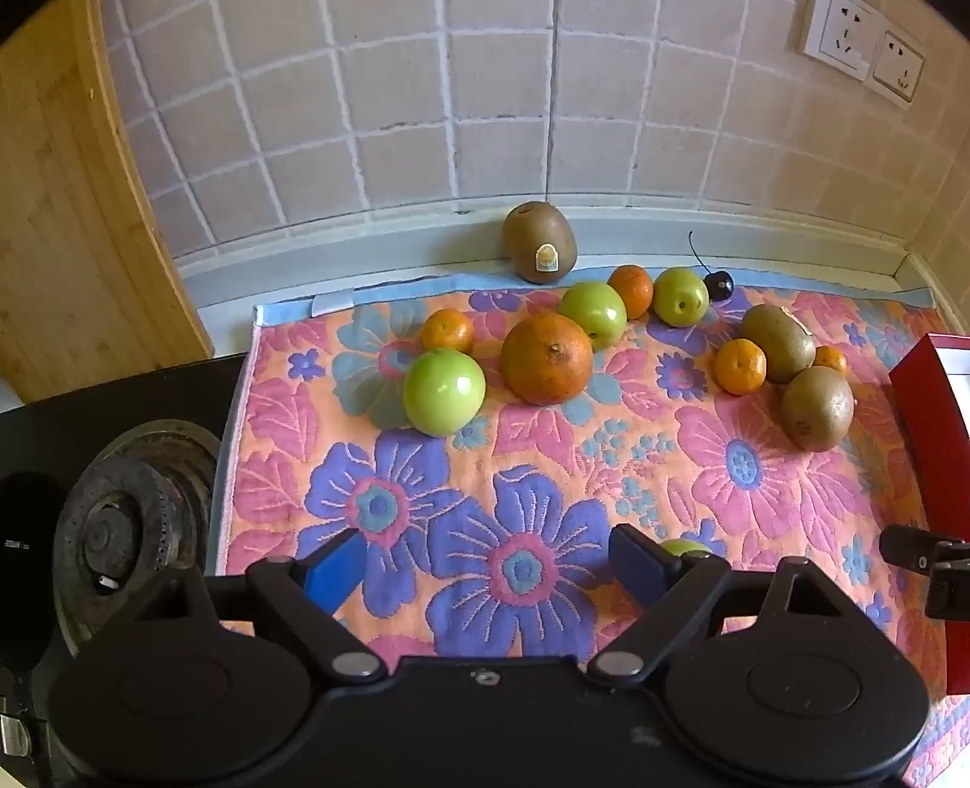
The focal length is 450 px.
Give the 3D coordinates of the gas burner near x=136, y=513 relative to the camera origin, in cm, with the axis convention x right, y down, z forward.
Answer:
[-23.1, 5.8, 22.7]
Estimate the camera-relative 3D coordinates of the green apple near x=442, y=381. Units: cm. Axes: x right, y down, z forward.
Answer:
[-2.7, -2.5, 26.3]
